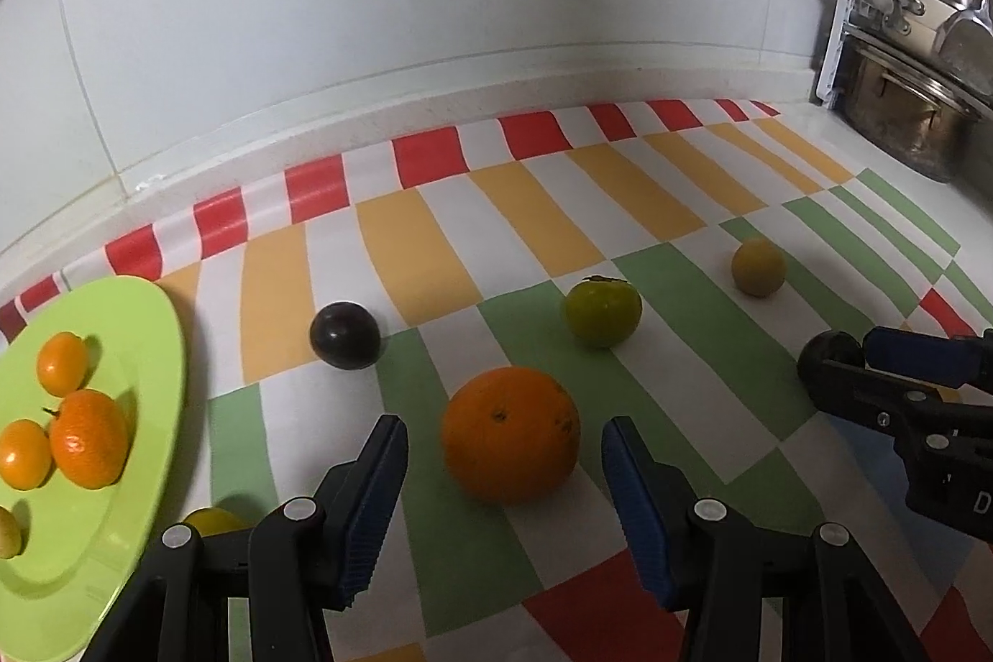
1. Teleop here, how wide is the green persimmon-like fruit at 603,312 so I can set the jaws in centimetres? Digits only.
3.0
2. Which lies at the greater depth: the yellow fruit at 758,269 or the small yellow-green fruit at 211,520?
yellow fruit
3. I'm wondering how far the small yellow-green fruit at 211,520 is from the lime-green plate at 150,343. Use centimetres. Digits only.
10.5
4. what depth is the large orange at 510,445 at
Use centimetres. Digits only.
11.3
